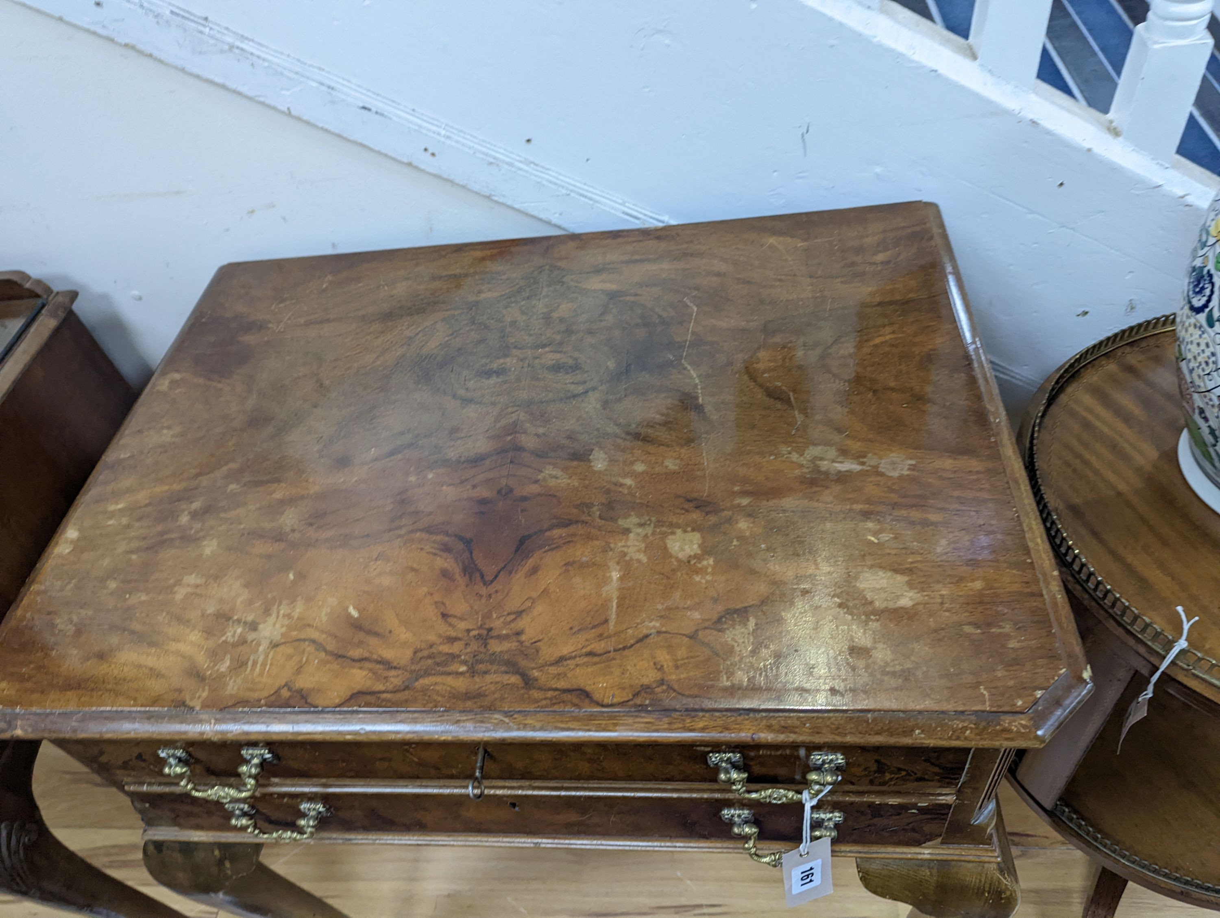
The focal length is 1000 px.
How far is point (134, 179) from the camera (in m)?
1.019
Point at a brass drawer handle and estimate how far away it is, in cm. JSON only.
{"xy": [814, 777], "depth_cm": 66.7}
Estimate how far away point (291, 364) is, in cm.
88.9
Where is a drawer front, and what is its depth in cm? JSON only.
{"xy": [533, 766], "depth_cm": 71.7}
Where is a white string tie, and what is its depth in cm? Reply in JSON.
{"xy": [1170, 654], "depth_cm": 69.6}
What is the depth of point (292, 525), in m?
0.750
